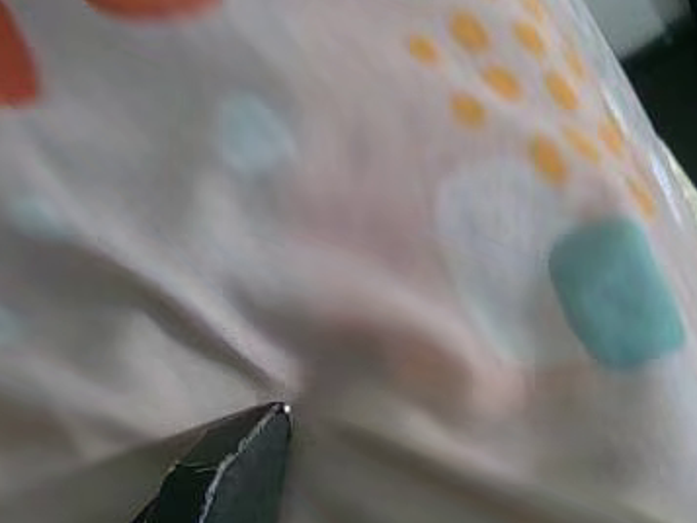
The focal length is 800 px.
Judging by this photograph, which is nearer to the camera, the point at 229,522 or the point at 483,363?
the point at 229,522

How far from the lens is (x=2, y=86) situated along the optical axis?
0.382 feet

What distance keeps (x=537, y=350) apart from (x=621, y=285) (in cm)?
1.9

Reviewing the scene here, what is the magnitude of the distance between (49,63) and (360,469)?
0.072m

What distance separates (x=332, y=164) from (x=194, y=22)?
0.029 metres

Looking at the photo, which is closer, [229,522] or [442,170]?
[229,522]

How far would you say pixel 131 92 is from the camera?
120 mm

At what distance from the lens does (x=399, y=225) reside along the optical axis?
125 millimetres

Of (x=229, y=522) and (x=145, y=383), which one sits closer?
(x=229, y=522)

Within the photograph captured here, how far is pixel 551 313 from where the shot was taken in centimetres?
12.6

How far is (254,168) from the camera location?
0.395 feet

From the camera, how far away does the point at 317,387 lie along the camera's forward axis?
11.6 cm

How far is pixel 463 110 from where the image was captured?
13.5 cm

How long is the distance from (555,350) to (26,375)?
76 mm

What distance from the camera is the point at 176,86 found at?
0.396 ft

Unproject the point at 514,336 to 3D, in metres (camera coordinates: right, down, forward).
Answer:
(0.026, 0.012, 0.123)

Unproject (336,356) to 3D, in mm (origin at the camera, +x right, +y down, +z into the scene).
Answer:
(-2, 14, 116)

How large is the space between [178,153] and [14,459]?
47 mm

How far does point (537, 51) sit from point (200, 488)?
0.110m

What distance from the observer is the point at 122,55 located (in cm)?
12.0

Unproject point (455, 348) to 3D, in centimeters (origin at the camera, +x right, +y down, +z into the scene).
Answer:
(1.6, 1.3, 11.8)
